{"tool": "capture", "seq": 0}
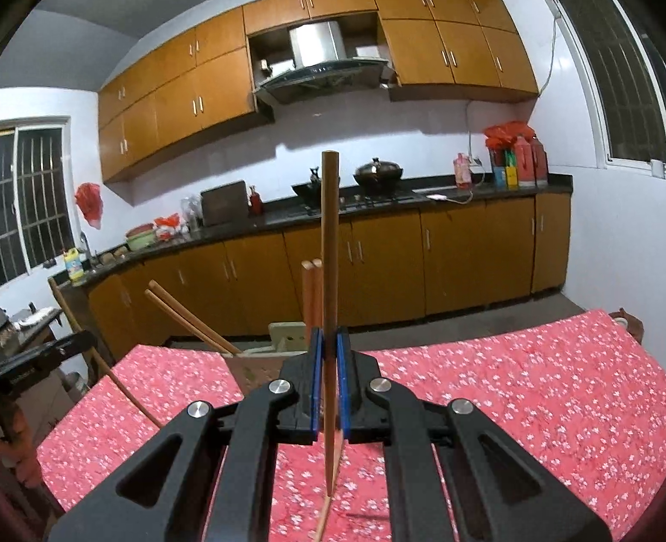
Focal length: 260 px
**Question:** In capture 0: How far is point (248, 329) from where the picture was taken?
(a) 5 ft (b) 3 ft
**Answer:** a

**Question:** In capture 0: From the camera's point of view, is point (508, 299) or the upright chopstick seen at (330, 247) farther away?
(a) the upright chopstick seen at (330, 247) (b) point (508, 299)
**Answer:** b

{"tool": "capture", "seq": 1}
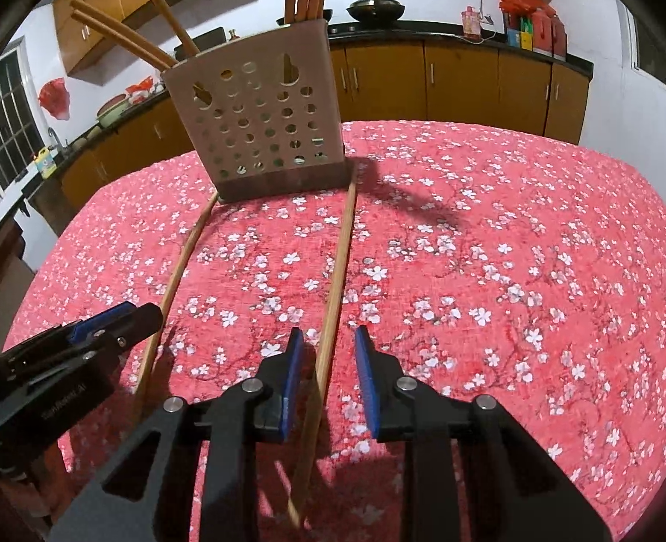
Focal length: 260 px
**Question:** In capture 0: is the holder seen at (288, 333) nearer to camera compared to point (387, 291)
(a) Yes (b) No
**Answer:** a

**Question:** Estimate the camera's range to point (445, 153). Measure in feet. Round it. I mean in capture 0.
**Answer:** 6 ft.

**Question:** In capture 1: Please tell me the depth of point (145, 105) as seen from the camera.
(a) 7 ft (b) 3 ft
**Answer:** b

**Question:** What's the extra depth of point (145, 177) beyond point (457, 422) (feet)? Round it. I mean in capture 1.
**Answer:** 1 ft.

